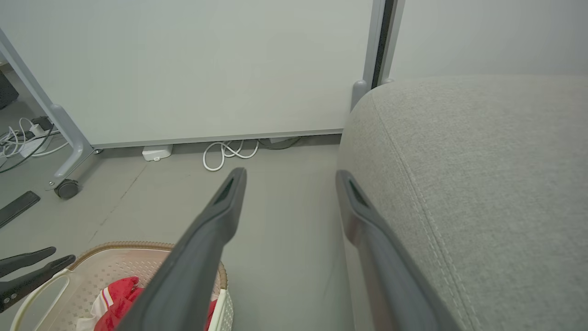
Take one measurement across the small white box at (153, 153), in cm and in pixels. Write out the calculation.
Real span: about 9.8 cm
Endpoints: (142, 154), (171, 152)
Span in pixels = sqrt((171 - 142)^2 + (154 - 152)^2) = 29 px
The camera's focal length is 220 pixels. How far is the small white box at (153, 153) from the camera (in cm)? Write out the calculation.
Depth = focal length * real span / span in pixels = 220 * 9.8 / 29 = 74.3 cm
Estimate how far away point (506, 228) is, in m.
0.151
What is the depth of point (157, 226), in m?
0.585
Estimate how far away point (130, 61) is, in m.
0.583
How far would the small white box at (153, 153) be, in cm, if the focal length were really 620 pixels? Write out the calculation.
Depth = focal length * real span / span in pixels = 620 * 9.8 / 29 = 209.5 cm
